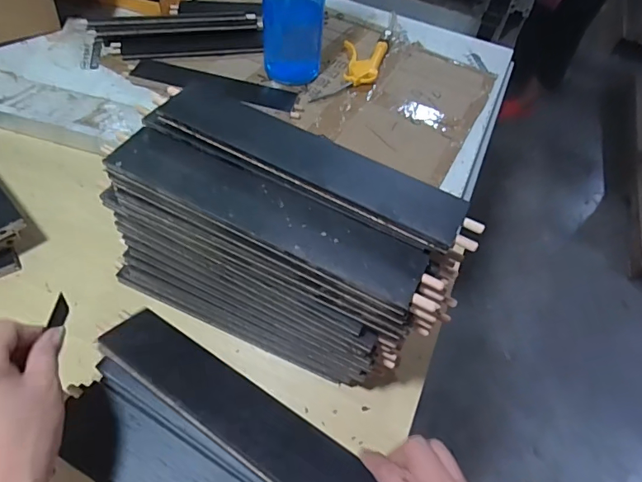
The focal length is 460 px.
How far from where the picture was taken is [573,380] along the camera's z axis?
57.86 inches

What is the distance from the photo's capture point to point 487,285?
1533 mm

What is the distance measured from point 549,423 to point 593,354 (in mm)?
320

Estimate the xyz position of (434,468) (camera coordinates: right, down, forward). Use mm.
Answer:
(79, 159, 322)

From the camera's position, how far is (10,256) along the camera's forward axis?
1.831 ft

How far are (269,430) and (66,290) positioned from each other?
12.86 inches

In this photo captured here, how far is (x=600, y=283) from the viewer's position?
5.557 feet

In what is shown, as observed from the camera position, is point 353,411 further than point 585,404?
No

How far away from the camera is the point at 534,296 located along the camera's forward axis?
1576 millimetres

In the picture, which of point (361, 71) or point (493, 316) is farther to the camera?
point (493, 316)

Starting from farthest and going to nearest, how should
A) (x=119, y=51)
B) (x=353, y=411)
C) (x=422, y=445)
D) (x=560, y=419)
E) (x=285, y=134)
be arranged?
(x=560, y=419), (x=119, y=51), (x=353, y=411), (x=285, y=134), (x=422, y=445)

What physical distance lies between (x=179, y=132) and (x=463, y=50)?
0.731 m

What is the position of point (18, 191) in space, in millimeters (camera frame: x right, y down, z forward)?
(-409, -66, 624)

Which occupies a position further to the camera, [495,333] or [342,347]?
[495,333]

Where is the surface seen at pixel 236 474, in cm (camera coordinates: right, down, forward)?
(-7.1, 19.6, 38.7)

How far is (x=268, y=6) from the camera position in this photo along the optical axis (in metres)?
0.749

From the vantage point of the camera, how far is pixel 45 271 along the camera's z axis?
560mm

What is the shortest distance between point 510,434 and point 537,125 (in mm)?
1222

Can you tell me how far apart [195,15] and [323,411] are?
78.1 cm

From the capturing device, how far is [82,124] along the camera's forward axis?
26.02 inches

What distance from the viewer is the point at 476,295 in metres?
1.501

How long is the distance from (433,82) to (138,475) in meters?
0.770

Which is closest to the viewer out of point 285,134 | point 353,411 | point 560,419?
point 285,134
